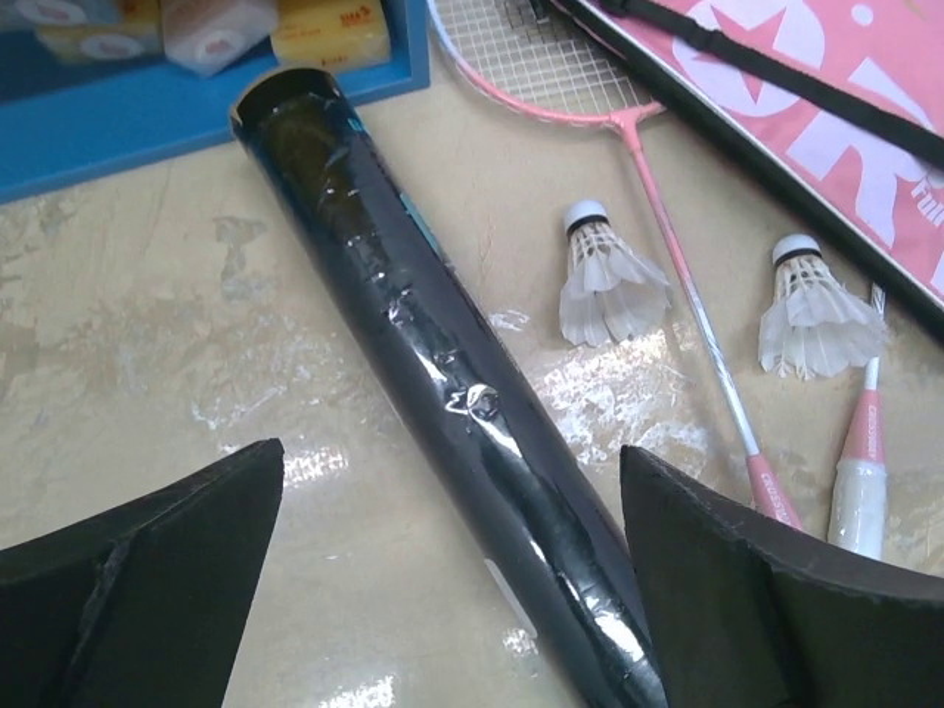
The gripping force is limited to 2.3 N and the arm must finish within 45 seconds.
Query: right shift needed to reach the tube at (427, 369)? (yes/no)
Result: No
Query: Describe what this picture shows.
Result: A long shiny black tube lies on a worn tan surface beside two white shuttlecocks, pink and white rackets, a pink bag and a blue box holding some small packages, with two dark gripper fingers at the bottom.
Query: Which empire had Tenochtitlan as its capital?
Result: Tenochtitlan was the capital of the Aztec Empire.
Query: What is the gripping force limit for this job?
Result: The gripping force limit is 2.3 N.
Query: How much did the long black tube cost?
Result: Can't tell from the photo
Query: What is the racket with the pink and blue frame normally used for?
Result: Playing badminton
